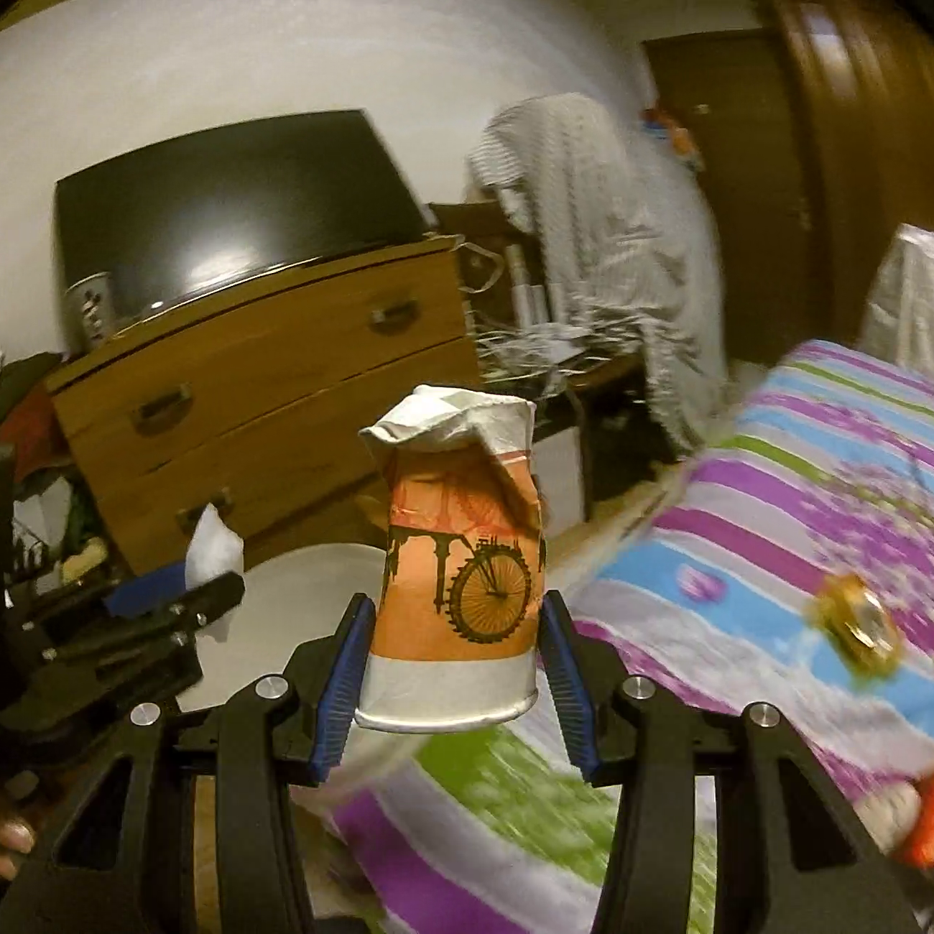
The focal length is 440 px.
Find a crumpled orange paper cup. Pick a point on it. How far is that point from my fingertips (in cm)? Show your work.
Where the fingertips would meet: pixel (459, 611), depth ≈ 12.9 cm
Crumpled orange paper cup: pixel (460, 567), depth ≈ 11.0 cm
Forward = object depth - fingertip depth = 11.0 - 12.9 = -1.9 cm
Right of the fingertips ≈ 0.0 cm
Down from the fingertips ≈ -1.7 cm
Total distance = √(forward² + right² + down²) = √((-1.9)² + 0.0² + (-1.7)²) = 2.5 cm
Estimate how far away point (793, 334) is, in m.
1.84
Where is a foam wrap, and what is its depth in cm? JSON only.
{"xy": [208, 550], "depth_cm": 20.3}
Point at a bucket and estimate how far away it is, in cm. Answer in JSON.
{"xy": [304, 574], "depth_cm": 46.4}
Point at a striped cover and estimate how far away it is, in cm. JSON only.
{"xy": [815, 517], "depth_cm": 37.8}
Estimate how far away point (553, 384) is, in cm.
107.3
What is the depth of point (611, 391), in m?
1.16
